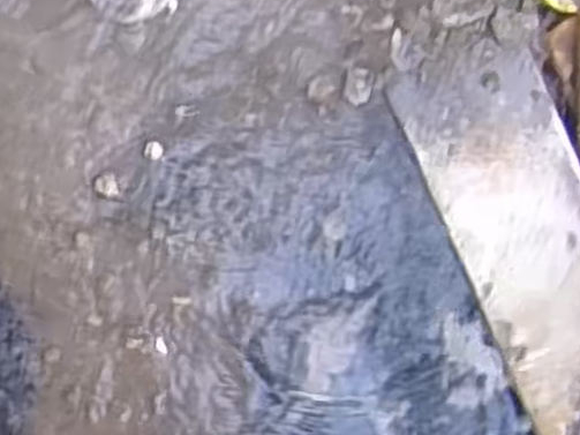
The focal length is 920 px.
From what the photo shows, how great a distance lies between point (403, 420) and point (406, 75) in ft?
0.723

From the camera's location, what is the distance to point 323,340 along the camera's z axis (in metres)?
0.588

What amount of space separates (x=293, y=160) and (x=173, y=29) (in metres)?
0.111

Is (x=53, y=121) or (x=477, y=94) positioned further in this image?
(x=477, y=94)

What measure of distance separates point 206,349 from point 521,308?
0.685ft

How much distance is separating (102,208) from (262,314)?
0.120 m

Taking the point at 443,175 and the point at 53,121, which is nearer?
the point at 53,121

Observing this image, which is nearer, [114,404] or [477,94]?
[114,404]

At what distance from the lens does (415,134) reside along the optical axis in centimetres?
60.7

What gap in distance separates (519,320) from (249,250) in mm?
185

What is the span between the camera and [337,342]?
58.9cm

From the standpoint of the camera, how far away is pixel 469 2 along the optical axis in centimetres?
61.0

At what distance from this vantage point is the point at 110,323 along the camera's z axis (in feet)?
1.826

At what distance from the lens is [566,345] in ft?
2.052

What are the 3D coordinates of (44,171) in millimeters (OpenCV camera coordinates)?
(-149, -28, 547)

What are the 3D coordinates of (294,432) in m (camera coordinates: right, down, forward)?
(0.002, 0.135, 0.583)

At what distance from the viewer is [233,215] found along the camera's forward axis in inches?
22.56

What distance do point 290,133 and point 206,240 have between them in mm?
85

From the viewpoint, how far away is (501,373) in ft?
2.003

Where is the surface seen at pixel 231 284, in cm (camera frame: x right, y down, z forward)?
(-3.7, 4.2, 57.4)

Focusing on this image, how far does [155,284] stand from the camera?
564 mm
